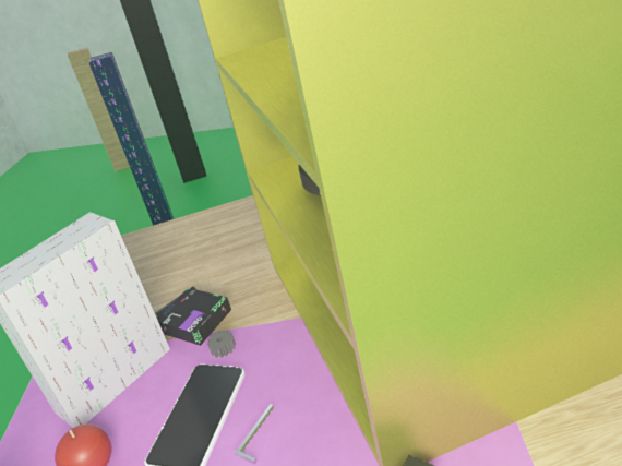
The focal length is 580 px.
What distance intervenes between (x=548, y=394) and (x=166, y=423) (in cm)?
44.8

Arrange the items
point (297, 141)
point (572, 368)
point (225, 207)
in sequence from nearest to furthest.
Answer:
point (297, 141)
point (572, 368)
point (225, 207)

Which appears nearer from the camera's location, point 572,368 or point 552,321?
point 552,321

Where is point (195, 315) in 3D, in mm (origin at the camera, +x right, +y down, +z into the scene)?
(-171, 122, 867)

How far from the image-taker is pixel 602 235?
1.844 feet

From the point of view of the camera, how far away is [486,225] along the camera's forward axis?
1.662 ft

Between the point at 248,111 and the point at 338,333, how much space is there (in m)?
0.332

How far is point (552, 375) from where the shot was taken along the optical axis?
0.642 m

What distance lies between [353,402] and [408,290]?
0.805 ft

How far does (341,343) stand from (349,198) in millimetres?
381

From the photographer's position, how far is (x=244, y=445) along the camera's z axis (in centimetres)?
69.3

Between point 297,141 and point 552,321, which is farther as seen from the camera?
point 552,321

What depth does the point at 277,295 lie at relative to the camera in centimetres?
91.5

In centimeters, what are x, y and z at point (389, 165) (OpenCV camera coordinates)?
(5.9, -5.2, 44.4)

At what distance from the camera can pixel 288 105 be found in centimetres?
57.0

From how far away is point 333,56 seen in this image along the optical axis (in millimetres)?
387

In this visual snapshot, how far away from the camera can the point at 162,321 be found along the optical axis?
87.2 cm
